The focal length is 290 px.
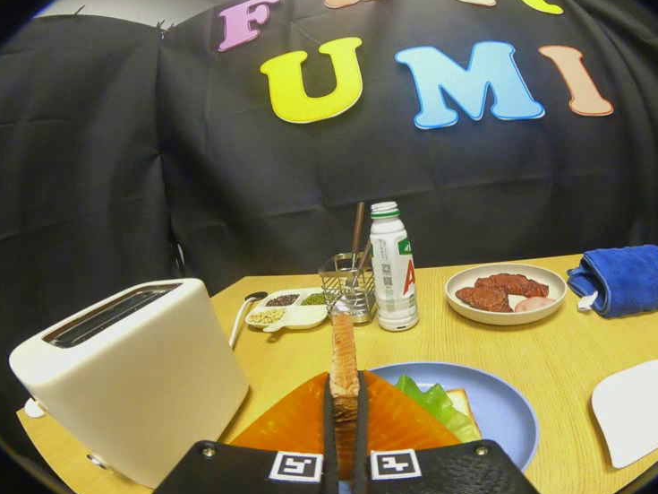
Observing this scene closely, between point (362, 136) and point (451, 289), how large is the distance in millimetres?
502

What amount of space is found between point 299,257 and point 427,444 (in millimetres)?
775

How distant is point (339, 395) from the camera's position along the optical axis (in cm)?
11.3

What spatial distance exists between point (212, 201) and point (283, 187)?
0.838 ft

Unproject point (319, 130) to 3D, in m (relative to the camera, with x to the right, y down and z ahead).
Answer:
(-0.030, -0.369, 0.752)

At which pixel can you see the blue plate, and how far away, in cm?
(511, 418), 17.1 cm

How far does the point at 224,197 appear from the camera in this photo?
0.86 meters

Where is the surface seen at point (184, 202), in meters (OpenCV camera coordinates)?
(-0.499, -0.181, 0.919)

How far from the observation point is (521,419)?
0.16m

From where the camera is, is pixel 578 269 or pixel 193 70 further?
pixel 193 70

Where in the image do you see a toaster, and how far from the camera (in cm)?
(138, 373), 15.7 cm

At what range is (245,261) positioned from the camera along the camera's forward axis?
0.89 meters

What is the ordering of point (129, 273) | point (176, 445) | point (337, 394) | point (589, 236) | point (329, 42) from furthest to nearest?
point (129, 273), point (329, 42), point (589, 236), point (176, 445), point (337, 394)

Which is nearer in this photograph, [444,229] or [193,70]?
[444,229]

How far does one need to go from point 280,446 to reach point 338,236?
28.70 inches

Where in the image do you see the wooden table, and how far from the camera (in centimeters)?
(551, 355), 25.1 centimeters

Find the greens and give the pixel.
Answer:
[430, 400]

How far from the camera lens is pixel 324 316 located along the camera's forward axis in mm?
468

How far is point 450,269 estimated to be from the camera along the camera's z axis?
2.108ft

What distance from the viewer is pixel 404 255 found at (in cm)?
39.0

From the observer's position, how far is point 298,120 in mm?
768
